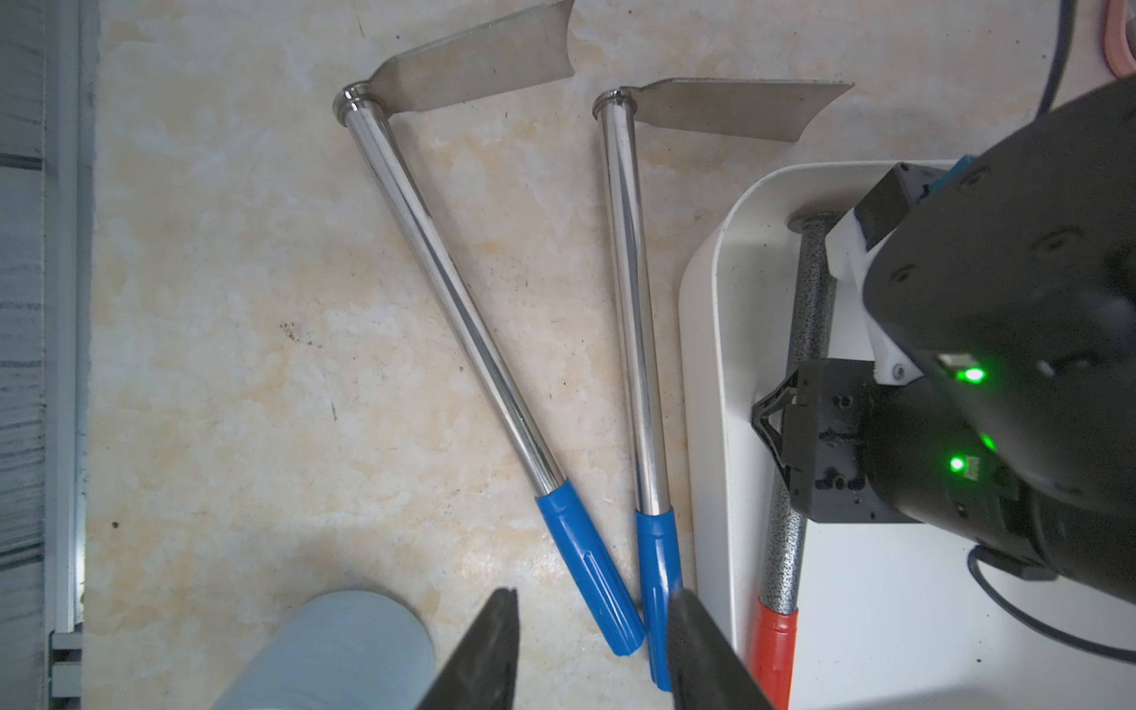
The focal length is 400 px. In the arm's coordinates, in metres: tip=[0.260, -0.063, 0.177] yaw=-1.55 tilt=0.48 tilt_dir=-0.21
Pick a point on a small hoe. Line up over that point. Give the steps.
Small hoe: pixel (784, 546)
Spot straight below the gripper: (547, 452)
Gap right in the picture ~ 0.145 m
Gap up in the picture ~ -0.055 m
Picture right, in the arm's axes = (cos(yaw), sin(yaw)) = (cos(-1.55), sin(-1.55)) = (0.021, -1.000)
Picture up, in the arm's axes = (-sin(yaw), cos(yaw)) = (1.000, 0.021)
Move = gap right * picture right + gap up * picture up = 0.145 * (0.021, -1.000) + (-0.055) * (1.000, 0.021) = (-0.052, -0.146) m
New position = tip + move = (0.260, -0.063) + (-0.052, -0.146) = (0.208, -0.209) m
Length of the move = sqrt((-0.052)**2 + (-0.146)**2) = 0.155 m
Lined up before the move (within 0.02 m)? 0.155 >= 0.02, so no
